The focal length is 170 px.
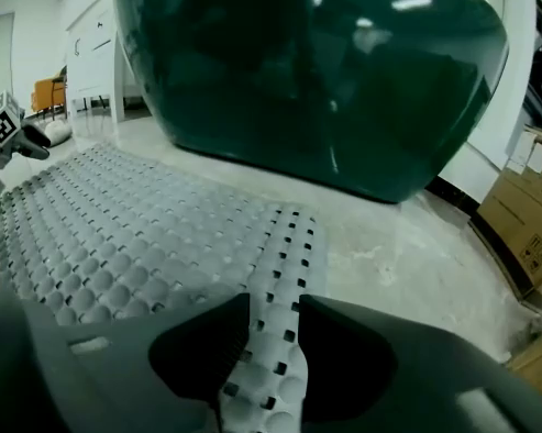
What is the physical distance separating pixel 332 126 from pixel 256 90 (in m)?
0.150

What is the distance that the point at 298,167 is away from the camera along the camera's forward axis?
13.99 inches

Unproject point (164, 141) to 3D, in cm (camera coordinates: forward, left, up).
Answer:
(44.4, 33.2, 23.2)

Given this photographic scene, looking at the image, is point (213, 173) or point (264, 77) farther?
point (213, 173)

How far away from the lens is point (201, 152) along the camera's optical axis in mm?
402

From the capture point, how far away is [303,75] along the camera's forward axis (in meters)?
0.216

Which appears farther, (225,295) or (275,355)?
(225,295)

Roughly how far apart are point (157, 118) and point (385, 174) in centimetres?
56.7

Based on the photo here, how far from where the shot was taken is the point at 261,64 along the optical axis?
216 mm

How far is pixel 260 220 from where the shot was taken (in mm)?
241

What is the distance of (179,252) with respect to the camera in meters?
0.173

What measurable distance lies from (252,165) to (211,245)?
25.9 centimetres

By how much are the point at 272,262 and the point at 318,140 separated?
245 millimetres

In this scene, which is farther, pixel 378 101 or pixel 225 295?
pixel 378 101

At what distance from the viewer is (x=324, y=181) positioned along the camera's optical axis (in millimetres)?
369

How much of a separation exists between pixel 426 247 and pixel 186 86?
603 millimetres

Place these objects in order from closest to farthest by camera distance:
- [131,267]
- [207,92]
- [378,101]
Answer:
[131,267] → [378,101] → [207,92]

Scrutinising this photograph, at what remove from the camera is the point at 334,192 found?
0.367 metres

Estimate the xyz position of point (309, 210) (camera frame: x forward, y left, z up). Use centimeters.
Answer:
(28.4, -6.7, 1.1)

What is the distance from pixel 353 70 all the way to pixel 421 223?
40.9 cm

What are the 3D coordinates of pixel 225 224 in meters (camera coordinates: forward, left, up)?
(0.221, 0.061, -0.011)

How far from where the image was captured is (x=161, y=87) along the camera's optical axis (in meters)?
0.278

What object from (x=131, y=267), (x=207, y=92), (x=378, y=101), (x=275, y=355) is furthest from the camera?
(x=207, y=92)
